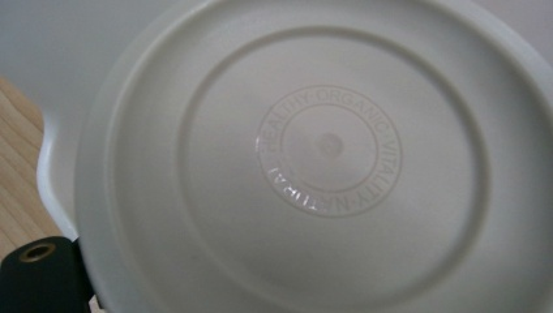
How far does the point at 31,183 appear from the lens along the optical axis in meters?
0.14

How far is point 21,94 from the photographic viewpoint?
6.12 inches

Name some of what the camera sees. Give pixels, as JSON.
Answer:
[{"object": "round white lid", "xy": [313, 163]}]

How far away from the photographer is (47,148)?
3.31 inches

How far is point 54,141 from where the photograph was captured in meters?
0.08

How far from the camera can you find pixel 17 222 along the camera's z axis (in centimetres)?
12.8

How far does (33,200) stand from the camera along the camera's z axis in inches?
5.21

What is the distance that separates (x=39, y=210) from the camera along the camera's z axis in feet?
0.43
